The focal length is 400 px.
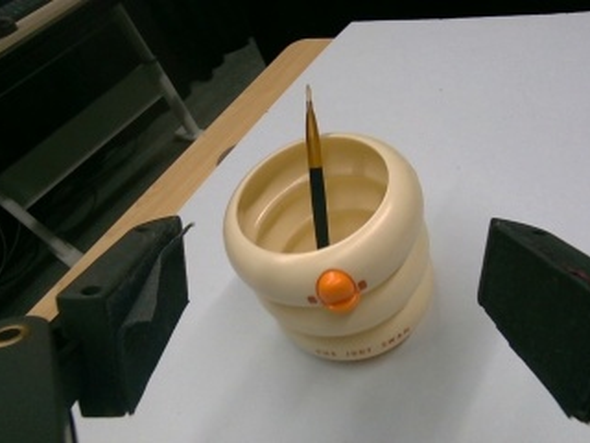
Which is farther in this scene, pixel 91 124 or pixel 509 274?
pixel 91 124

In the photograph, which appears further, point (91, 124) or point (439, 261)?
point (91, 124)

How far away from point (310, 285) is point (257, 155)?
250mm

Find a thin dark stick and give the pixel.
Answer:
[316,185]

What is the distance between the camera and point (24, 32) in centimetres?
92.3

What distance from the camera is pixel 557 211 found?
25.7 centimetres

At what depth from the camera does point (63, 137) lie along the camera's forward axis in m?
1.460

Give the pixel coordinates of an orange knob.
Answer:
(338,288)

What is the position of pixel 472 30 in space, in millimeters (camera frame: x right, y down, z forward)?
(189, -203, 424)

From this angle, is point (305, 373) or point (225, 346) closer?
point (305, 373)

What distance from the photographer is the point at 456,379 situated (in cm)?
21.4

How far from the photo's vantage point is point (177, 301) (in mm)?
95

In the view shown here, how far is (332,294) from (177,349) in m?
0.161

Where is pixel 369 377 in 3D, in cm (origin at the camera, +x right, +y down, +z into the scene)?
(4.3, 8.9, 22.9)

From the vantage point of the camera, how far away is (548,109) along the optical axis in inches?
12.37

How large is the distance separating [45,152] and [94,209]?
38.1cm

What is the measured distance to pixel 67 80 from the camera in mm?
1440

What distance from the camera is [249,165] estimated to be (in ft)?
1.301

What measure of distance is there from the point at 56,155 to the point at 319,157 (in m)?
1.543
